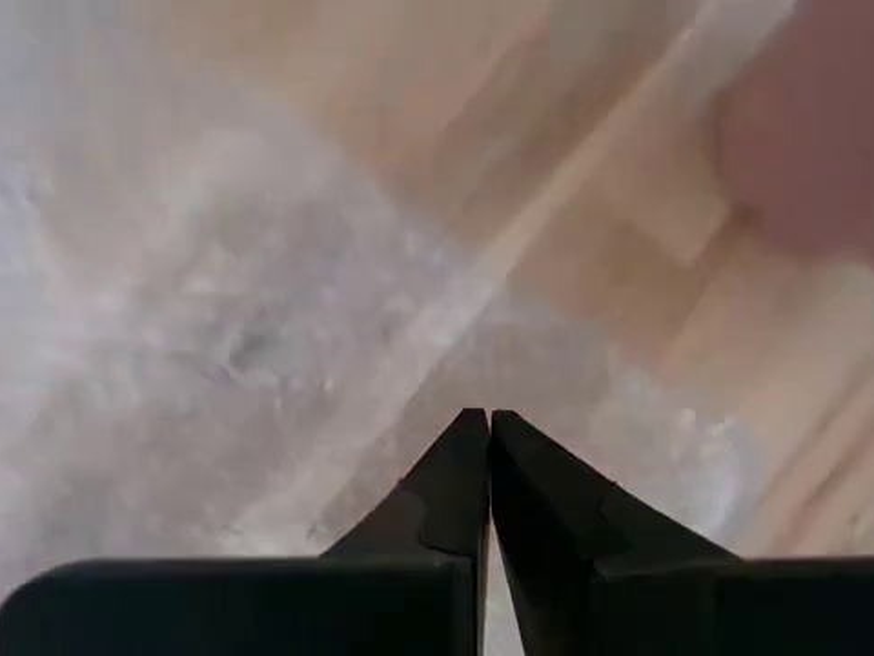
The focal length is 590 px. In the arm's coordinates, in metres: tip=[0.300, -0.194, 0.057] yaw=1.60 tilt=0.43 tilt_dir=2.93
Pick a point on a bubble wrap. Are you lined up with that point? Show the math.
Bubble wrap: at (399, 347)
Where the gripper would land: (446, 412)
Gap right in the picture ≈ -0.014 m
Gap up in the picture ≈ 0.020 m
Picture right, in the arm's axes = (cos(yaw), sin(yaw)) = (cos(1.60), sin(1.60)) = (-0.029, 1.000)
Picture up, in the arm's axes = (-sin(yaw), cos(yaw)) = (-1.000, -0.029)
Move = gap right · picture right + gap up · picture up = -0.014 · (-0.029, 1.000) + 0.020 · (-1.000, -0.029) = (-0.020, -0.015) m
New position = tip + move = (0.300, -0.194) + (-0.020, -0.015) = (0.280, -0.209) m
Distance to move = √((-0.020)² + (-0.015)²) = 0.025 m
Lined up (within 0.02 m)? 0.025 ≥ 0.02, so no
